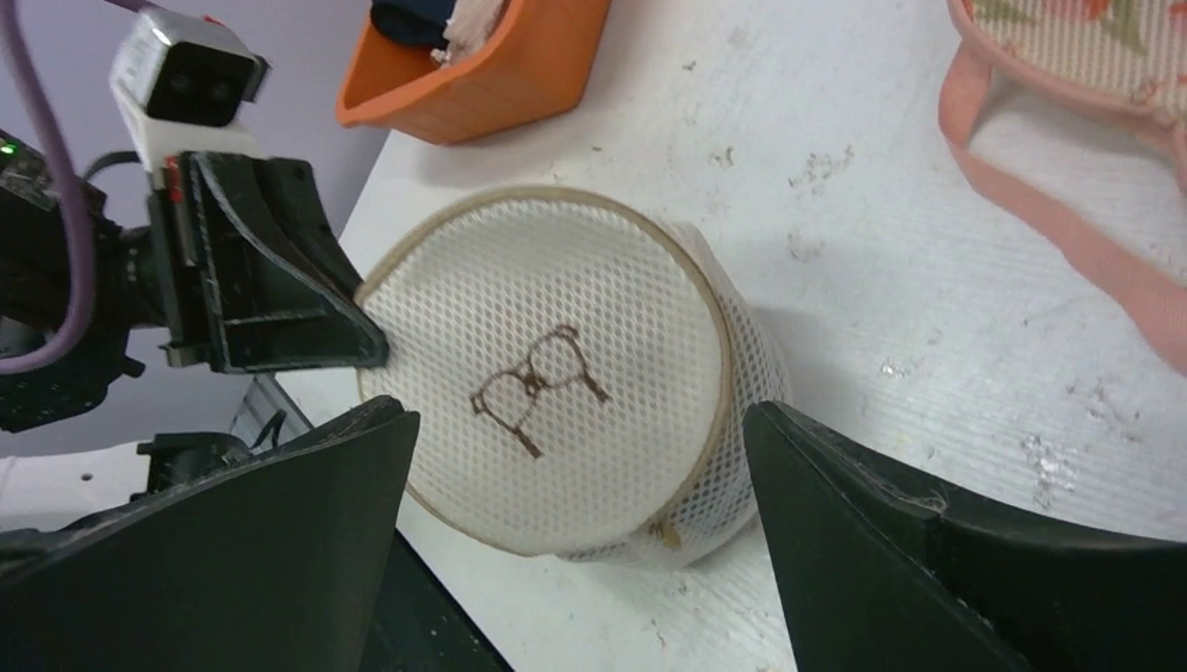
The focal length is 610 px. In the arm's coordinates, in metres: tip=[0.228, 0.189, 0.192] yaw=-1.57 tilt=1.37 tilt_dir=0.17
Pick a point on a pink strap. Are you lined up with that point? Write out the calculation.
Pink strap: at (1131, 280)
Spot straight below the gripper: (845, 506)
Gap right in the image ≈ 0.125 m
Gap up in the image ≈ 0.070 m
Image right, in the arm's axes = (cos(yaw), sin(yaw)) = (cos(-1.57), sin(-1.57)) = (0.001, -1.000)
Image up, in the arm's axes = (-sin(yaw), cos(yaw)) = (1.000, 0.001)
Move = gap right * image right + gap up * image up = 0.125 * (0.001, -1.000) + 0.070 * (1.000, 0.001) = (0.070, -0.125) m
Goal = tip + move = (0.228, 0.189) + (0.070, -0.125) = (0.298, 0.064) m
Distance to move = sqrt(0.070^2 + (-0.125)^2) = 0.143 m
Lined up (within 0.02 m)? 0.143 >= 0.02, so no
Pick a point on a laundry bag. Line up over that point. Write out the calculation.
Laundry bag: at (587, 357)
Spot straight below the gripper: (845, 506)
Gap right in the image ≈ -0.058 m
Gap up in the image ≈ 0.053 m
Image right, in the arm's axes = (cos(yaw), sin(yaw)) = (cos(-1.57), sin(-1.57)) = (0.001, -1.000)
Image up, in the arm's axes = (-sin(yaw), cos(yaw)) = (1.000, 0.001)
Move = gap right * image right + gap up * image up = -0.058 * (0.001, -1.000) + 0.053 * (1.000, 0.001) = (0.053, 0.058) m
Goal = tip + move = (0.228, 0.189) + (0.053, 0.058) = (0.281, 0.247) m
Distance to move = sqrt(0.053^2 + 0.058^2) = 0.079 m
Lined up before the move (within 0.02 m)? 0.079 >= 0.02, so no
